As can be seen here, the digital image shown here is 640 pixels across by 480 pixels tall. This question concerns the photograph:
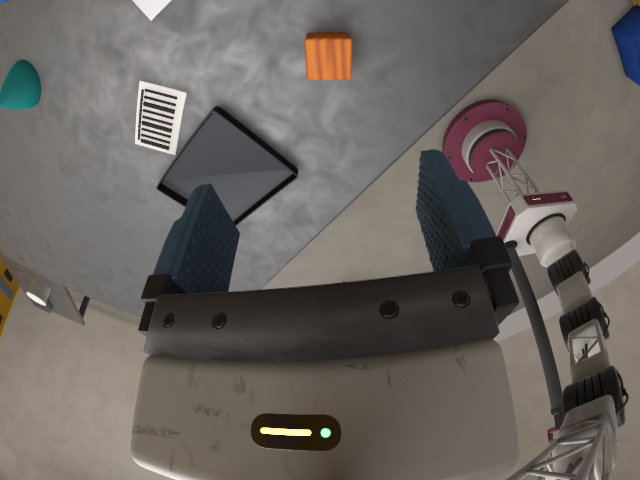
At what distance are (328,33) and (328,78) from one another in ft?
0.230

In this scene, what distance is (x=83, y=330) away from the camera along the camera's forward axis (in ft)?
10.445

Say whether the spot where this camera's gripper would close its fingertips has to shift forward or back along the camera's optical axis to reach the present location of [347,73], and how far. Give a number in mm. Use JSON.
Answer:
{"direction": "forward", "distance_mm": 190}

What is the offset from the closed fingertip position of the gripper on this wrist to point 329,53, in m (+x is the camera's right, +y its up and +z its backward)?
(0.013, 0.215, -0.168)

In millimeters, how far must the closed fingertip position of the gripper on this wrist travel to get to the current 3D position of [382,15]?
349

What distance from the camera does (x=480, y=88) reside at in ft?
3.636

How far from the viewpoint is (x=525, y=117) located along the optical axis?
1192 millimetres

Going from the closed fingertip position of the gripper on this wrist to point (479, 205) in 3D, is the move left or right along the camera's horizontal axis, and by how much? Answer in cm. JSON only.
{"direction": "right", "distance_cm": 5.5}

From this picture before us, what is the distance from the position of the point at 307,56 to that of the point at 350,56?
5.5 cm

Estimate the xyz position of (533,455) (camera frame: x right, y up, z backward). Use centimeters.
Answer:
(397.9, -401.7, -295.6)

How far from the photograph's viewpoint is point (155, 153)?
47.1 cm

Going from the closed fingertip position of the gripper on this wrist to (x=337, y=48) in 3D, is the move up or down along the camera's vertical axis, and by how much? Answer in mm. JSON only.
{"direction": "up", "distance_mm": 220}

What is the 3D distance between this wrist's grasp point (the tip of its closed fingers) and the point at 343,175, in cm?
41.9

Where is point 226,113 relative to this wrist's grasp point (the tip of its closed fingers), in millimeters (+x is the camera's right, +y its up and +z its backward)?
(-154, 189, -282)

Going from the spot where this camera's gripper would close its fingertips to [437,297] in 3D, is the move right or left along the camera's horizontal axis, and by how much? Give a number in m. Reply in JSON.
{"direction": "right", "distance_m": 0.029}

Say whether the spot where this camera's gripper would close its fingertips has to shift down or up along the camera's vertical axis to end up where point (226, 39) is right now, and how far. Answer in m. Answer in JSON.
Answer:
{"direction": "up", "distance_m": 0.274}

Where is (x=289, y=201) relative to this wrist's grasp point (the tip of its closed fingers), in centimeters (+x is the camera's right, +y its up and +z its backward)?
(-6.4, 6.1, -45.7)

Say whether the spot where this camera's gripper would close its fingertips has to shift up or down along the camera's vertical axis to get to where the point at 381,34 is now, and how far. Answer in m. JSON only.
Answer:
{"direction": "up", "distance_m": 0.276}

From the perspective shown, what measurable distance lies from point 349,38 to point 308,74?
0.073 m

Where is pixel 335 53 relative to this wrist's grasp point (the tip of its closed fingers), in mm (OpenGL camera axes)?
(20, 215, -168)
